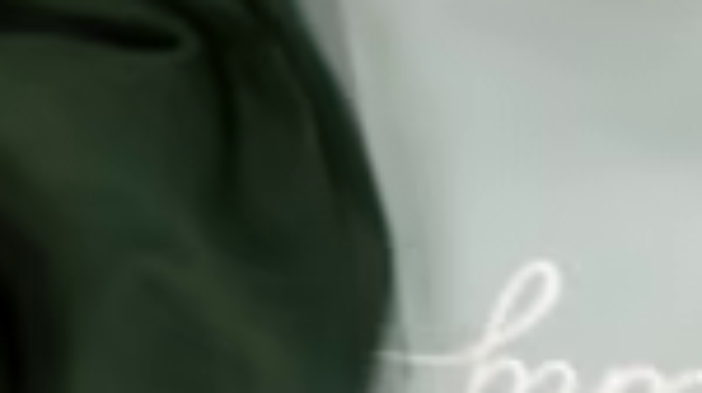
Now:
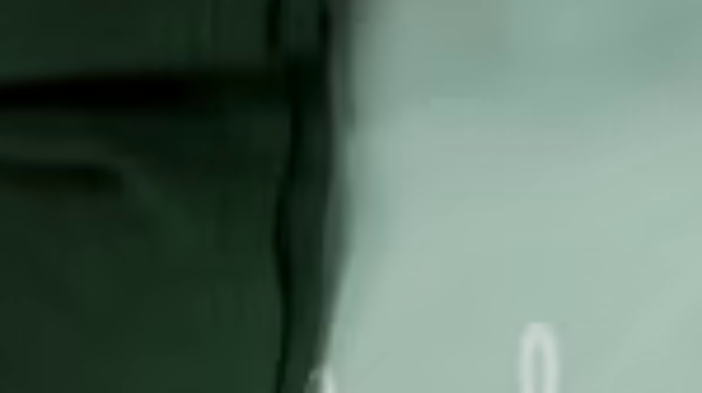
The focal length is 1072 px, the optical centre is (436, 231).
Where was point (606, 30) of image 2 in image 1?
out of view
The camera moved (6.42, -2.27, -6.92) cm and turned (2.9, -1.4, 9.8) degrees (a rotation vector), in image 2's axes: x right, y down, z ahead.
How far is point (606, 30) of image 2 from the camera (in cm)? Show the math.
Match in image 1: out of view, so can't triangulate
Estimated depth ≈ 21.6 cm
